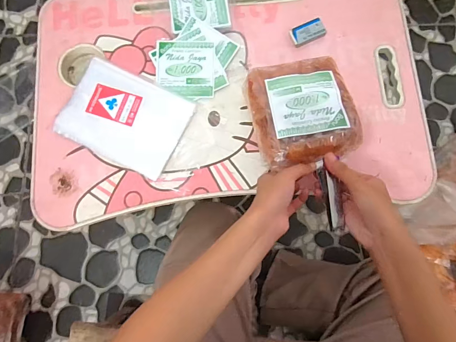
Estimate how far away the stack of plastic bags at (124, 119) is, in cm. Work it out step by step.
Edge pixels: (72, 93), (176, 146)
Physical size ≈ 18.0 cm
Size in pixels = sqrt((176 - 72)^2 + (146 - 93)^2) = 117 px
Focal length ≈ 310 px
Depth = focal length * physical size / size in pixels = 310 * 18.0 / 117 = 47.7 cm
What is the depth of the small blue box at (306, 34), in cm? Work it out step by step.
Edge pixels: (292, 40), (324, 25)
Physical size ≈ 5.6 cm
Size in pixels = sqrt((324 - 292)^2 + (40 - 25)^2) = 35 px
Depth = focal length * physical size / size in pixels = 310 * 5.6 / 35 = 49.6 cm
